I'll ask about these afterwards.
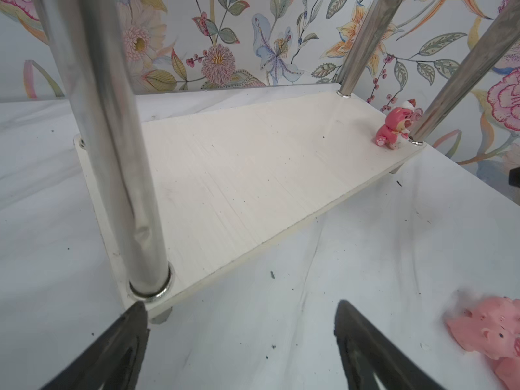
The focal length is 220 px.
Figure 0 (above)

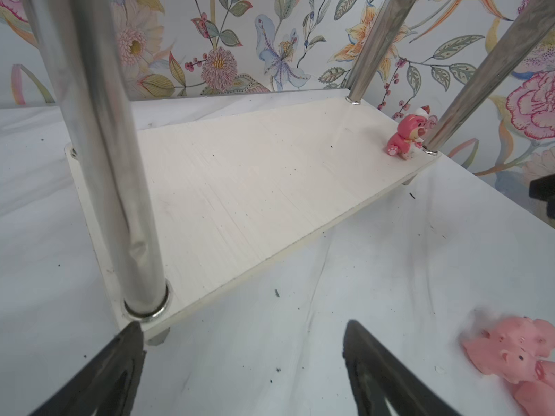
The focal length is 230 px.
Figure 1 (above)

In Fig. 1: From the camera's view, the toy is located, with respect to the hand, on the right.
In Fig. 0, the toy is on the right.
